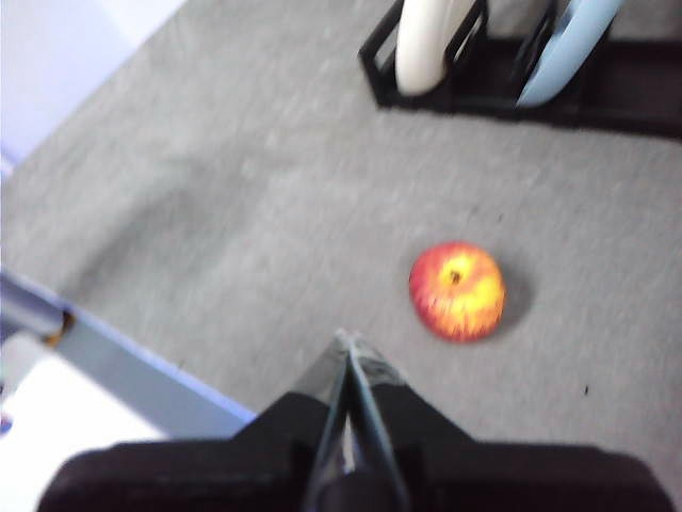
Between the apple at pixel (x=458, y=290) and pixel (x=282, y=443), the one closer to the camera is pixel (x=282, y=443).
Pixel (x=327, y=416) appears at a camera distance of 3.5 in.
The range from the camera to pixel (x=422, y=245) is 17.5 in.
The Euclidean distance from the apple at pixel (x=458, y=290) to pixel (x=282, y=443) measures 11.5 in.
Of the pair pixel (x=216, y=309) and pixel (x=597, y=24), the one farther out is pixel (x=216, y=309).
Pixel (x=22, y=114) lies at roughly 39.9 in from the camera.
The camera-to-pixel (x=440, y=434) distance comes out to 3.2 in.
